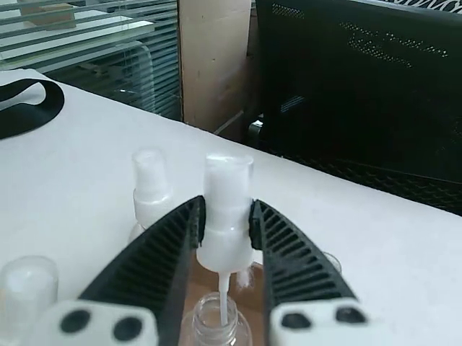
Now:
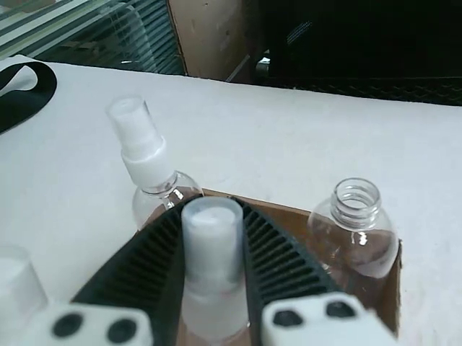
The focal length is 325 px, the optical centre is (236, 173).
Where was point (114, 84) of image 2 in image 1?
[118, 117]
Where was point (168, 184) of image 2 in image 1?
hidden
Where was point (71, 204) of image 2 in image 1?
[56, 222]
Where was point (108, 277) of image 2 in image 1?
on the gripper
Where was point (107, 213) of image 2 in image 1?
[90, 238]
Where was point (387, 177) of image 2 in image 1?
[349, 253]
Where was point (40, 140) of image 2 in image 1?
[37, 155]
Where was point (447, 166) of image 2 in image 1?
[401, 254]
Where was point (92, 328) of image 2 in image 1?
on the gripper
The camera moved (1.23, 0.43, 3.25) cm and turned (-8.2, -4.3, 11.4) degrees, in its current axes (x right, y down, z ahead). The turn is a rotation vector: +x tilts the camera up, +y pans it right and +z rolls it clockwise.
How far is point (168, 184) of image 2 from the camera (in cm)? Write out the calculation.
In image 1: hidden, so can't triangulate
Depth ≈ 17.0 cm
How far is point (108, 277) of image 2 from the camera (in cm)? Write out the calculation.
In image 1: it moves with the camera, so can't triangulate
Depth ≈ 9.0 cm
